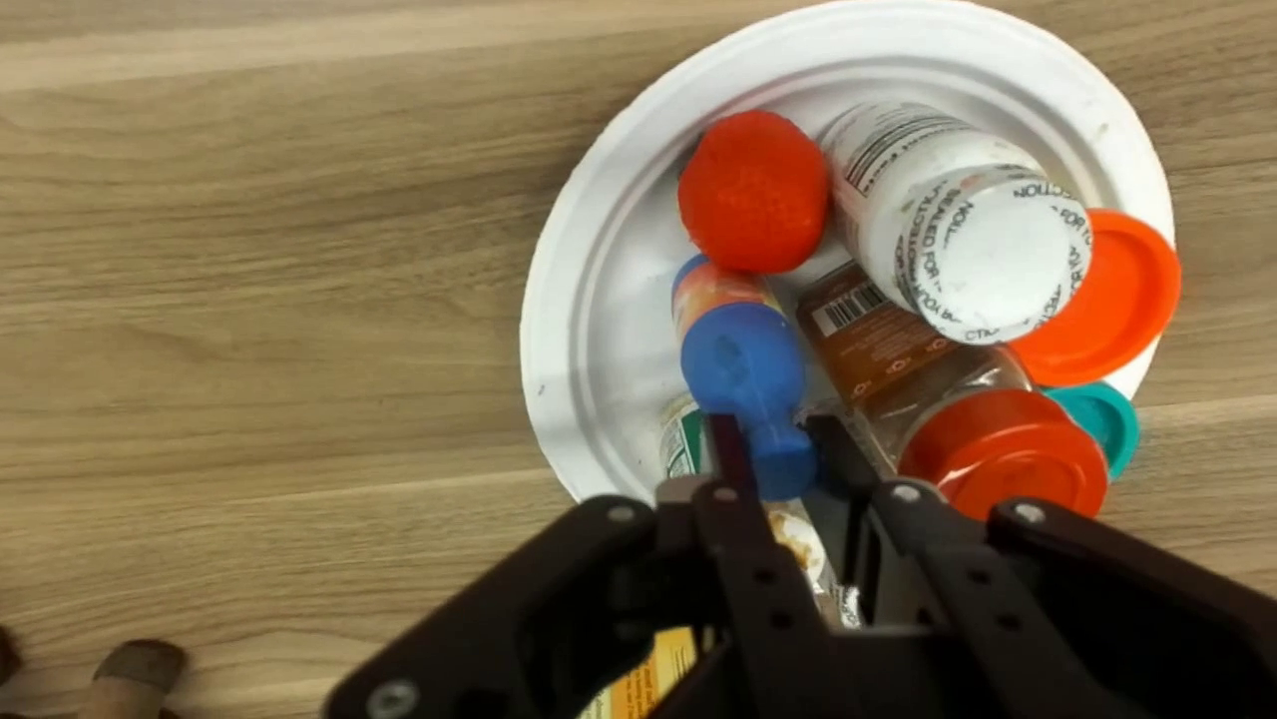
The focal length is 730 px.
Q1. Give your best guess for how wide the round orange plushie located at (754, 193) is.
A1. Edge to edge, the round orange plushie located at (754, 193) spans 4.2cm.

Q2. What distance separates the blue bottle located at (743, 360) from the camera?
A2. The z-distance from the camera to the blue bottle located at (743, 360) is 18.1cm.

